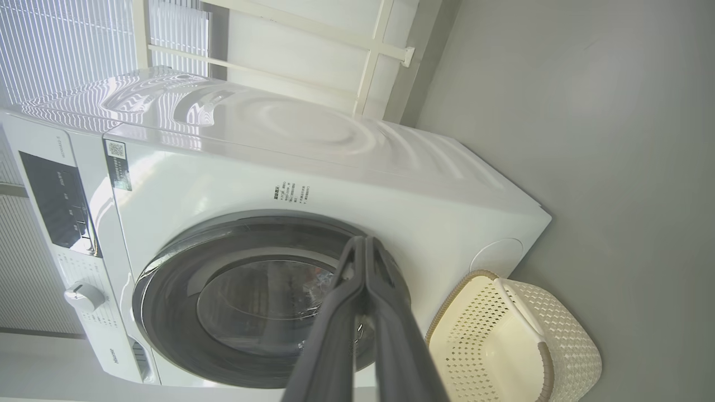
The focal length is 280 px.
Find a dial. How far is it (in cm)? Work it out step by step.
Position in the image: (84, 296)
Endpoints: (72, 284), (96, 309)
Apparent size = sqrt((96 - 72)^2 + (309 - 284)^2) = 35 px
True size: about 5.3 cm
Distance = focal length * true size / apparent size = 280 * 5.3 / 35 = 42.4 cm
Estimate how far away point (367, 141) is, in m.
0.569
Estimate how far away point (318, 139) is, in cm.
49.5
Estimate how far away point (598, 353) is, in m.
0.392
